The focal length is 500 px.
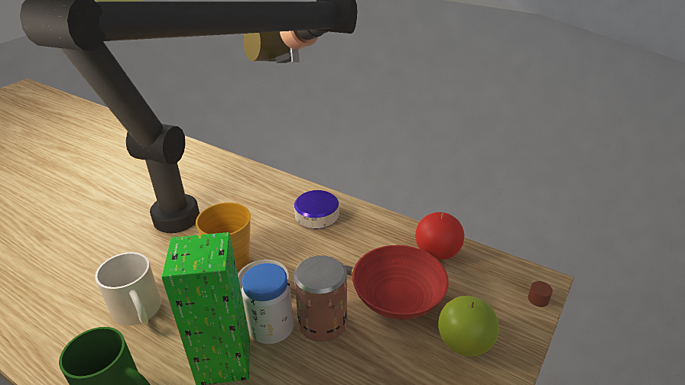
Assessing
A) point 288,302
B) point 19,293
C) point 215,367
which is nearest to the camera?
point 215,367

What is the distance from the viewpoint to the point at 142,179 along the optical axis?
3.558 feet

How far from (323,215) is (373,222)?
10.0 cm

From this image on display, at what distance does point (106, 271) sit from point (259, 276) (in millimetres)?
255

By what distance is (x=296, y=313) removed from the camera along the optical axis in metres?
0.779

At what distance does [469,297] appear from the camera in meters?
0.706

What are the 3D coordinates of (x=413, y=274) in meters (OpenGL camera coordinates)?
(0.117, -0.135, -0.828)

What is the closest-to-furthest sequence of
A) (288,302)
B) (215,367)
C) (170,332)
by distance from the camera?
(215,367)
(288,302)
(170,332)

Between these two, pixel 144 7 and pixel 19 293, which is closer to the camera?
pixel 144 7

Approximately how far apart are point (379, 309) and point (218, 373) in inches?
9.32

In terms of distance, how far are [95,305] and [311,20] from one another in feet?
2.035

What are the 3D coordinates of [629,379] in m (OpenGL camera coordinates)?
(0.912, -0.594, -1.595)

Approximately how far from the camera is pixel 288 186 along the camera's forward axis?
105.8 cm

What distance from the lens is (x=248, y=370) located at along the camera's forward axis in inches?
27.27

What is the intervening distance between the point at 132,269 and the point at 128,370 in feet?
0.762

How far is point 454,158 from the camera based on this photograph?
2.668 m

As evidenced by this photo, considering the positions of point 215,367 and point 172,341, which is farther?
point 172,341

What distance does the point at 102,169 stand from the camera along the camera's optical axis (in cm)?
111.9

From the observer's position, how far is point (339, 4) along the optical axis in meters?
0.986

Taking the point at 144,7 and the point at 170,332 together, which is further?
the point at 170,332

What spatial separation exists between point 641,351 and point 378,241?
1285mm

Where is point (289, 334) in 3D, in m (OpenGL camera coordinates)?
(-0.078, -0.209, -0.738)

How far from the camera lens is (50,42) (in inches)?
25.02
